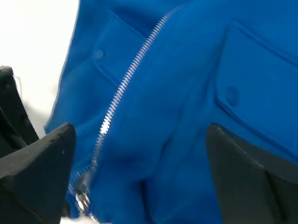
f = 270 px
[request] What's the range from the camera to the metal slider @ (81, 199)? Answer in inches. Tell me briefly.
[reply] Estimated at 8.1 inches.
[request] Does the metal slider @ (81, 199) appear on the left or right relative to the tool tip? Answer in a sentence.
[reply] It's left for the metal slider @ (81, 199).
